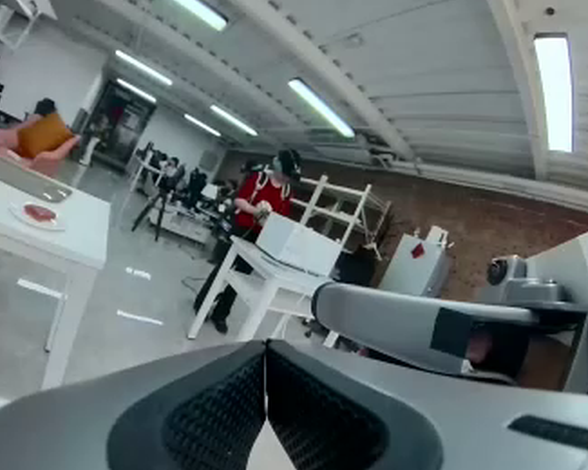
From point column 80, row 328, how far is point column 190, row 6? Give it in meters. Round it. 2.88
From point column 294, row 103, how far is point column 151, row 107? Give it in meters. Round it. 3.22
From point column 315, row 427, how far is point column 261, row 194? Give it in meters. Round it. 2.12
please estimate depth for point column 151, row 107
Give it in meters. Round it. 5.02
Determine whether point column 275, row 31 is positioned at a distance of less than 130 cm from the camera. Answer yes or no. no
